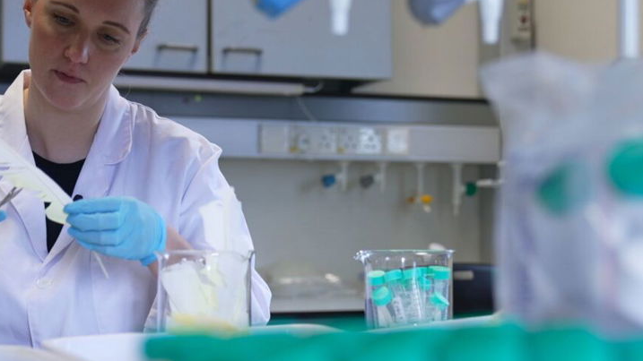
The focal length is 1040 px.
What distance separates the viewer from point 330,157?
135 inches

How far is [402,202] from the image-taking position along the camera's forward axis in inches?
147

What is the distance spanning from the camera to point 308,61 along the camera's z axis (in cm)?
328

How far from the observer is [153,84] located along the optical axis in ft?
10.3

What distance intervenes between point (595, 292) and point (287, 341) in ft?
0.61

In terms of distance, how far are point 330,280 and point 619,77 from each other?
2739 mm

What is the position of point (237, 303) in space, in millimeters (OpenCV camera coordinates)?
(-102, 149, 1272)

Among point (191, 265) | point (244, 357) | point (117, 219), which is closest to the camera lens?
point (244, 357)

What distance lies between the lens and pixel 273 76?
3313 mm

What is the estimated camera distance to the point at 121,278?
6.11 ft

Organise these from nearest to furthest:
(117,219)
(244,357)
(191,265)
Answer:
(244,357) < (191,265) < (117,219)

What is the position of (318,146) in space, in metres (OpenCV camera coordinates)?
(-0.01, -0.11, 3.42)

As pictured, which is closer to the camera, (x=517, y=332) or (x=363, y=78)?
(x=517, y=332)

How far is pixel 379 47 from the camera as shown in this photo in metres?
3.35

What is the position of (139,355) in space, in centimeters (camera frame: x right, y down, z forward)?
(-12, 11, 67)

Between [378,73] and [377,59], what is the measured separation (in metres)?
0.05

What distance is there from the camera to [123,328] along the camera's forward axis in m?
1.80

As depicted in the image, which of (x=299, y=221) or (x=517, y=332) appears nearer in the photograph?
(x=517, y=332)

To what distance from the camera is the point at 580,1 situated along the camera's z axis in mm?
3488

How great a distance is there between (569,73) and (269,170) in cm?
292

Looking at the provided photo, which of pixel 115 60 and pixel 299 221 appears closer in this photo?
pixel 115 60

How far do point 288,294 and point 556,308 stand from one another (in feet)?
8.67

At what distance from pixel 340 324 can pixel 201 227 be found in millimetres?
942
